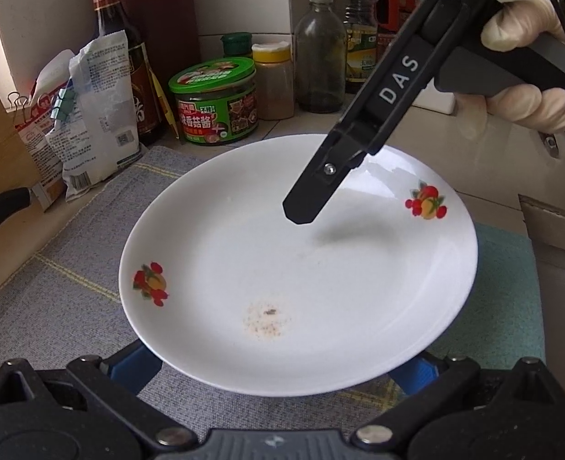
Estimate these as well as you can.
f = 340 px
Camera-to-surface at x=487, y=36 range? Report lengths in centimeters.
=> 12.6 centimeters.
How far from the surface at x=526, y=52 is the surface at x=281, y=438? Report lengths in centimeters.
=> 20.6 centimeters.
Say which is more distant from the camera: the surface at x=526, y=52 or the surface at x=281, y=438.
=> The surface at x=526, y=52.
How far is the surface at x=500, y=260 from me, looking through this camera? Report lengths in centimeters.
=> 24.1 centimeters.
